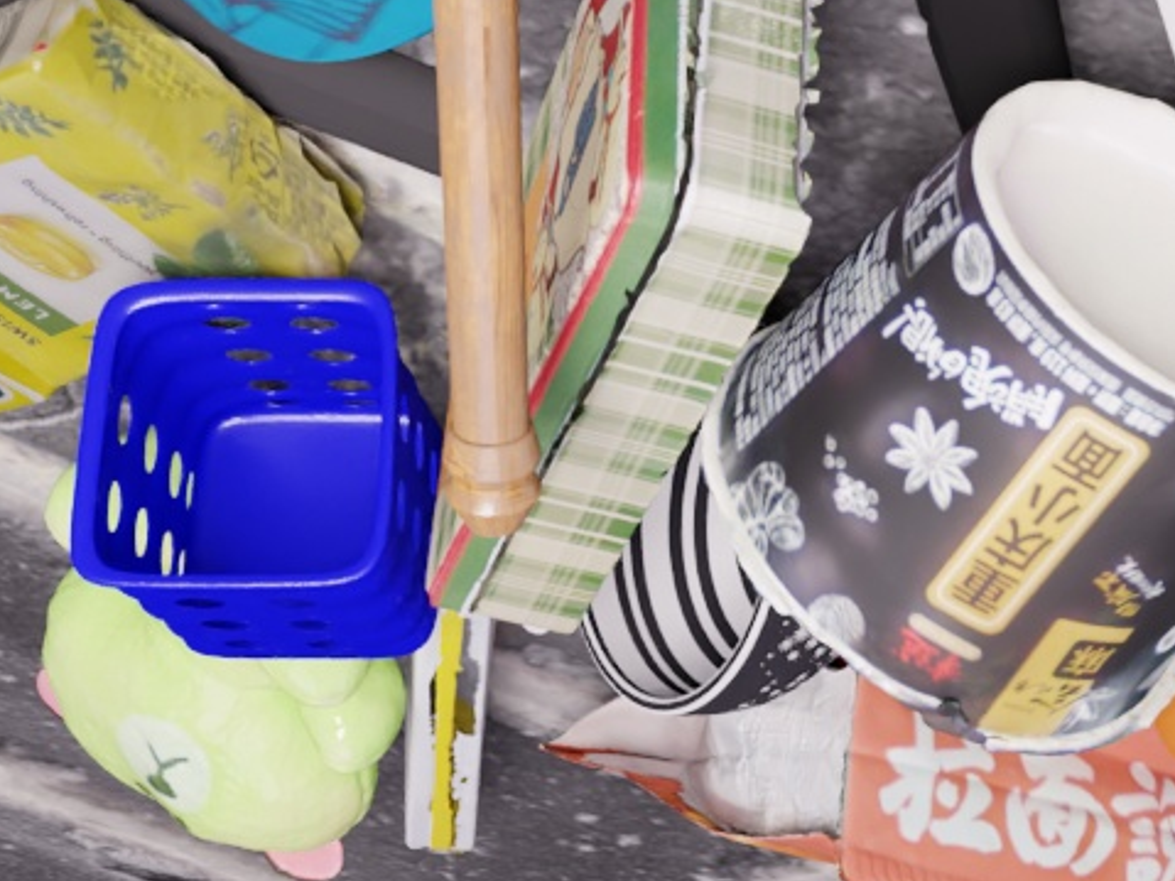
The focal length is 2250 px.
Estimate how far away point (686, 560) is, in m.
0.645
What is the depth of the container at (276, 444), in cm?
64.3
